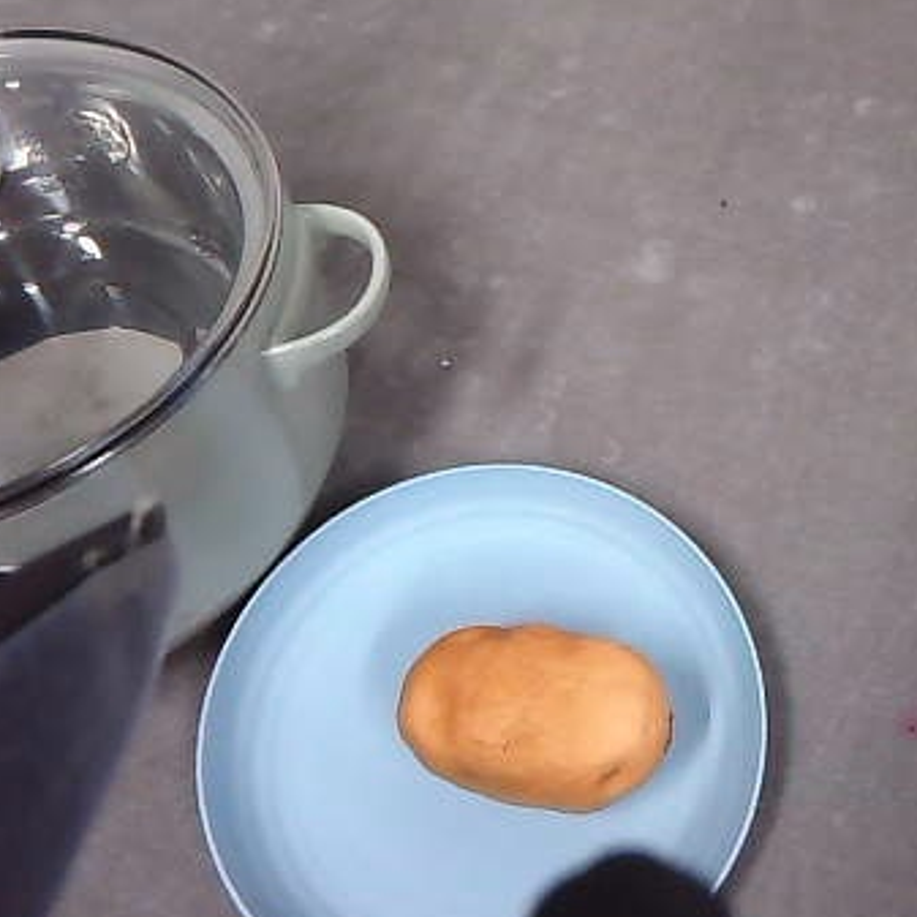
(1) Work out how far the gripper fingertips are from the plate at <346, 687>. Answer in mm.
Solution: About 364mm.
